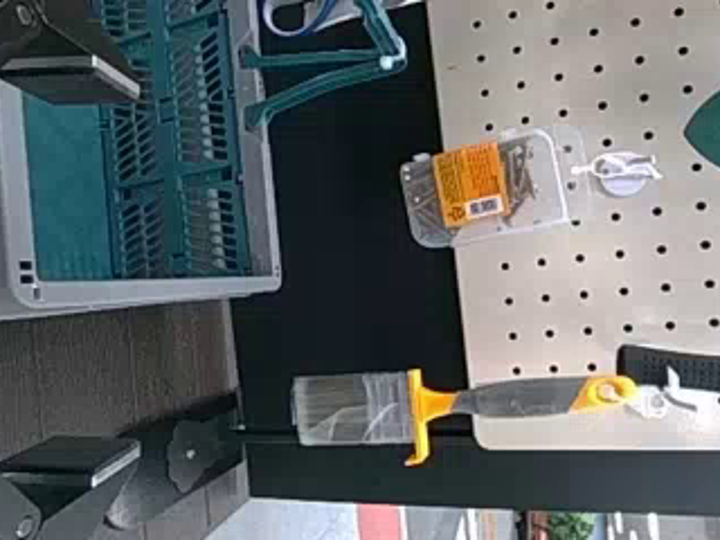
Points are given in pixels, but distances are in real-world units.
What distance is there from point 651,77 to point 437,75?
6.78 inches

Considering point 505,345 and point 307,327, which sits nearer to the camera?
point 505,345

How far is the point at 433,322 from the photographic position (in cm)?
48.6

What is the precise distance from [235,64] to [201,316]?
0.273 m

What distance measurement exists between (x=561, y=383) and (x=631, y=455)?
7.09 inches

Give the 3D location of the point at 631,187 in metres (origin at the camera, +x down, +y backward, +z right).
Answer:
(-0.066, -0.387, 0.219)

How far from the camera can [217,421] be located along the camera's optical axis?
0.534 metres

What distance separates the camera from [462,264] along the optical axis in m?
0.437

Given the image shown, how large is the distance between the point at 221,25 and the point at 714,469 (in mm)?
558

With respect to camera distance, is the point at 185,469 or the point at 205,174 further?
the point at 185,469

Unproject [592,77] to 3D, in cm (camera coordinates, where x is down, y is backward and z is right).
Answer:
(-15.8, -39.3, 19.1)

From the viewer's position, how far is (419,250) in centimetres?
48.6

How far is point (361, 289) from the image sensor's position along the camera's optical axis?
20.06 inches

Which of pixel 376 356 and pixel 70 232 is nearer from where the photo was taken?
pixel 70 232

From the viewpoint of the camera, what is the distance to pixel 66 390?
0.385 meters

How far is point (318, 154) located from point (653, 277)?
1.095 ft

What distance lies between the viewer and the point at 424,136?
474 mm

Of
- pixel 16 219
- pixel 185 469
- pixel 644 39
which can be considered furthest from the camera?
pixel 185 469

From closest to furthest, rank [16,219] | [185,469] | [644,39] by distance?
1. [16,219]
2. [644,39]
3. [185,469]

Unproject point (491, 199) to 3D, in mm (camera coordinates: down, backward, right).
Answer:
(-48, -325, 88)

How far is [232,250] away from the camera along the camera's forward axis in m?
0.406

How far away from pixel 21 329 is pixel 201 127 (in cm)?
20.5

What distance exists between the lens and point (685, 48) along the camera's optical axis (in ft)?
1.229
